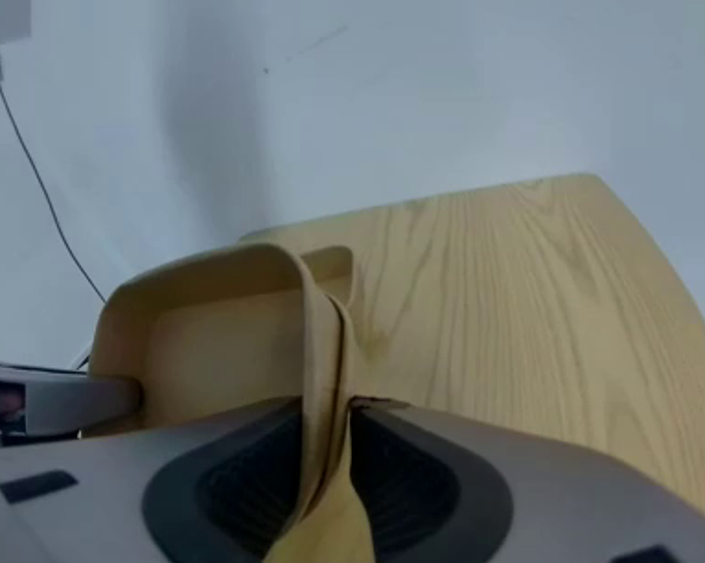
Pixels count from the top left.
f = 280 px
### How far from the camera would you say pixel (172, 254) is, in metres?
0.663 metres.

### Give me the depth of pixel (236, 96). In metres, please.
0.341 metres.

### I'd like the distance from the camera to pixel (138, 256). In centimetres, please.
65.3 centimetres.

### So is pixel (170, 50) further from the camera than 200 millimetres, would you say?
Yes.

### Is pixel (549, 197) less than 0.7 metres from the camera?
Yes.

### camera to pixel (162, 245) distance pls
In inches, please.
25.6 inches.

